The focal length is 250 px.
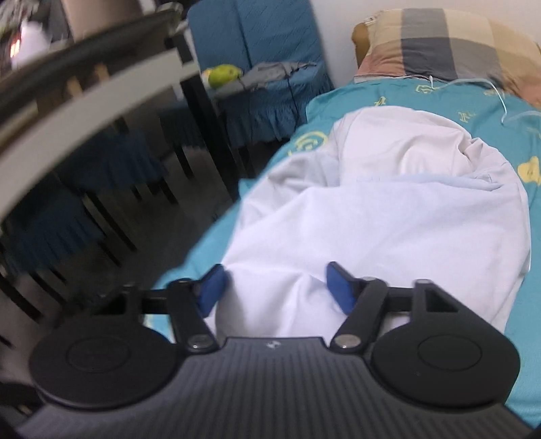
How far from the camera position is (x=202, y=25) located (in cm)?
105.2

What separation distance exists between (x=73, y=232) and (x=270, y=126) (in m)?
0.903

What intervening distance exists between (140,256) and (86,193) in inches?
15.47

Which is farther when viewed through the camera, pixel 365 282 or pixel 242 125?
pixel 242 125

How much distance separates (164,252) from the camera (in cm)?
102.1

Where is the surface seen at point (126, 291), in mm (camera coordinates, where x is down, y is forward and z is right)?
(30, 78, -55)

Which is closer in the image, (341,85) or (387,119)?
(387,119)

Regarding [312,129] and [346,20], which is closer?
[312,129]

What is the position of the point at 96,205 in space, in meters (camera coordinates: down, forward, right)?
(-0.026, 0.848, -0.738)

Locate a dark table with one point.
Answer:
[85,95]

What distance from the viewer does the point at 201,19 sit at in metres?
1.030

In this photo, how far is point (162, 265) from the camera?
963 mm

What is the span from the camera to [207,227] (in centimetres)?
107.3

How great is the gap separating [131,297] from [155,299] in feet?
0.035

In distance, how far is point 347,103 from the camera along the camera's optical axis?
1.798ft

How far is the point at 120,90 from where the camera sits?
1.471 ft

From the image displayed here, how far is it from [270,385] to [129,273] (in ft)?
3.821

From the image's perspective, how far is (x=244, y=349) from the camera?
54mm
